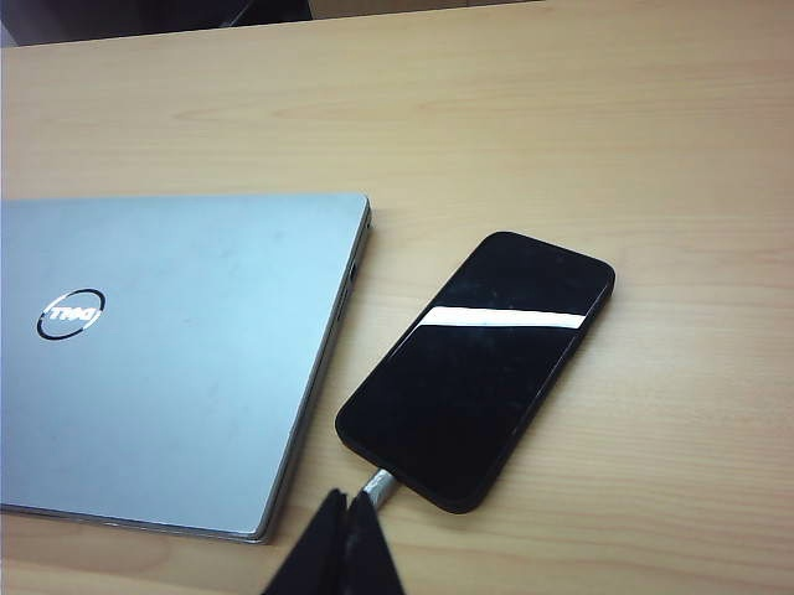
How far back from the lens is the silver laptop?
a: 21.5 centimetres b: 32.2 centimetres
b
Is the phone more than 17 centimetres wide, edge to edge?
a: No b: Yes
a
How far do you reckon the silver laptop near <169, 322> is from the phone near <442, 412>?
a: 33.5 centimetres b: 16.6 centimetres
b
